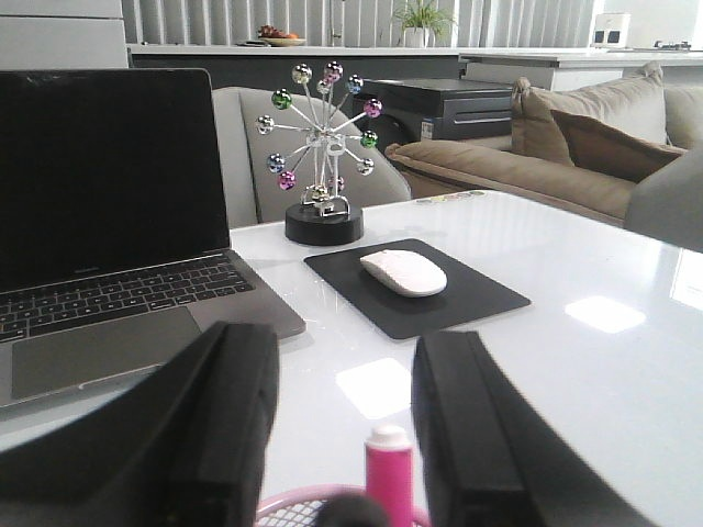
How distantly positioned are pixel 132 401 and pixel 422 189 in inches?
60.90

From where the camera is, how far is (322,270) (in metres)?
0.595

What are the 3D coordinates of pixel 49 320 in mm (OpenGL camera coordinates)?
(-258, -69, -463)

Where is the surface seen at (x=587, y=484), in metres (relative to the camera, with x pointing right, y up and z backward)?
(0.031, -0.032, -0.072)

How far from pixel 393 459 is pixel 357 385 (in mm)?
234

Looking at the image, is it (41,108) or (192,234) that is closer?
(41,108)

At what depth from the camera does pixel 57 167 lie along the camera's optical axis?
52.6cm

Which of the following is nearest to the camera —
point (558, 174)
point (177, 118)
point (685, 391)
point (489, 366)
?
point (489, 366)

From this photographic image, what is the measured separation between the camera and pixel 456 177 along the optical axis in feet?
4.903

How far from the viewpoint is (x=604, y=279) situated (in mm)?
591

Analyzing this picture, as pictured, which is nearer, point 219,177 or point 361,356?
point 361,356

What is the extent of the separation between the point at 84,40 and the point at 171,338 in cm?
256.6

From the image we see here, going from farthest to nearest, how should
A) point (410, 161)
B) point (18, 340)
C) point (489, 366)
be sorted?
point (410, 161)
point (18, 340)
point (489, 366)

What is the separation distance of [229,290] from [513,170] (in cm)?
104.4

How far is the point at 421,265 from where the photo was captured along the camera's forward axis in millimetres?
555

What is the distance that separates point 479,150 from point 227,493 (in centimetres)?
152.1

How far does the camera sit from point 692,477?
12.78 inches

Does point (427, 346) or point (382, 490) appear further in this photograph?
point (382, 490)

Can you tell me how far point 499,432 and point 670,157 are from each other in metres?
1.282

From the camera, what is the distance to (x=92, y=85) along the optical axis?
529mm

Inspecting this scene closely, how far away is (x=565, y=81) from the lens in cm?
219.9

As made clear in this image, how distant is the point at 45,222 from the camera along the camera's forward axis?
52.8 centimetres

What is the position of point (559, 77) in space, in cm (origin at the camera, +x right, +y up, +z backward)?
(83.3, 65.0, -217.9)
